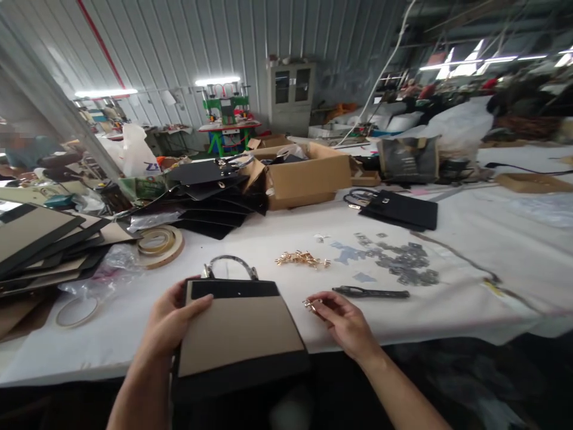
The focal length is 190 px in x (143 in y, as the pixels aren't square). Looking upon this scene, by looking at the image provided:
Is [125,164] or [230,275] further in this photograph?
[125,164]

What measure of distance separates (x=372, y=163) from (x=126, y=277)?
131.3 cm

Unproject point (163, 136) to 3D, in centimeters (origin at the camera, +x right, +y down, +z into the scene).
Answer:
(-290.4, -247.5, 393.4)

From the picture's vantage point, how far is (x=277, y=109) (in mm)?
4015

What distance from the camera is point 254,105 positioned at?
155.87 inches

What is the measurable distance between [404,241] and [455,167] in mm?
687

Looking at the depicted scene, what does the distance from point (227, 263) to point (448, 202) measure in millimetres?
913

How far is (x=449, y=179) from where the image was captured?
109.7 cm

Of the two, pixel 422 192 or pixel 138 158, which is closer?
pixel 138 158

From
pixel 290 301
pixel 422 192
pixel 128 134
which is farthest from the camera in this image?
pixel 422 192

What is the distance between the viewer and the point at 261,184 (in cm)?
75.0

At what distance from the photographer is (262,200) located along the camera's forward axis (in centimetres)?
79.1

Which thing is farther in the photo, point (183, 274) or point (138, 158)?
point (138, 158)

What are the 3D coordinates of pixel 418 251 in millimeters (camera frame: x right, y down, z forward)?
(368, 142, 641)

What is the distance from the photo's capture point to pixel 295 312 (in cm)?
41.1

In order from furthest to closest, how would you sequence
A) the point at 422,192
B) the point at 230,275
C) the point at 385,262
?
the point at 422,192 → the point at 385,262 → the point at 230,275

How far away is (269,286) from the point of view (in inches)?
17.19

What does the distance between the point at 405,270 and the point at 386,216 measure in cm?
27.7

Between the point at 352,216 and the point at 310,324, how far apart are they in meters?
0.51

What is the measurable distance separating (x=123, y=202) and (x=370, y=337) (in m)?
1.03

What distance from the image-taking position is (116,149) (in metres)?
0.70

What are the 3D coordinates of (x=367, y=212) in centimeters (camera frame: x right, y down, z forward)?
(29.2, -1.3, 78.9)

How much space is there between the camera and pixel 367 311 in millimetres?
435
